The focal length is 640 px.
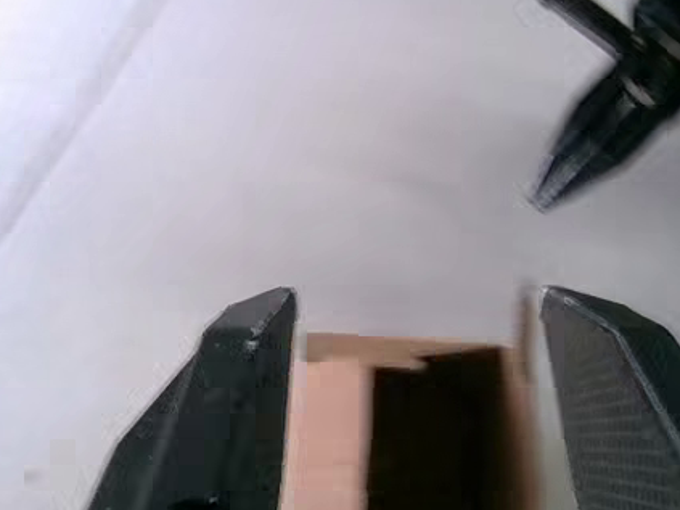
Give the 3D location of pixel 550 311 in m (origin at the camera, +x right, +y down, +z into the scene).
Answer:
(0.033, 0.009, 0.098)

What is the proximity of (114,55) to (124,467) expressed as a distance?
0.339 meters

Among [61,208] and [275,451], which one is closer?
[275,451]

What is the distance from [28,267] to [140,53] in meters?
0.143

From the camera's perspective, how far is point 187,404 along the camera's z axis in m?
0.066

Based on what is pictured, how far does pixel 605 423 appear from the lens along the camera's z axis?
0.246 feet

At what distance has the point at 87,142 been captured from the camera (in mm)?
324

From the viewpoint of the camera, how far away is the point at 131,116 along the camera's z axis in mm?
335

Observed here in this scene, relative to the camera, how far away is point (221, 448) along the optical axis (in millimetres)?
61

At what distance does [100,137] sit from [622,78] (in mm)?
247

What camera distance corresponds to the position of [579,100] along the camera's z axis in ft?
0.801

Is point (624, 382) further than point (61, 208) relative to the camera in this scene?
No

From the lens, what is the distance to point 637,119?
0.755 feet

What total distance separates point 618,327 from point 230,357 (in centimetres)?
4.6

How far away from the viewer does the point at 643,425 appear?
65 millimetres

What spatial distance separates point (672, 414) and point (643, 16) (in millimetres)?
194

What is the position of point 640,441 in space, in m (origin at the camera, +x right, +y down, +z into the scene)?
(0.032, 0.020, 0.066)

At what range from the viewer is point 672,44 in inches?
8.35

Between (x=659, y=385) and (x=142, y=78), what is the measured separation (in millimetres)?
337

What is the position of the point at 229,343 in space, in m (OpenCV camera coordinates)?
(-0.013, 0.010, 0.073)

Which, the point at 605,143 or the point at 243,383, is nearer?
the point at 243,383
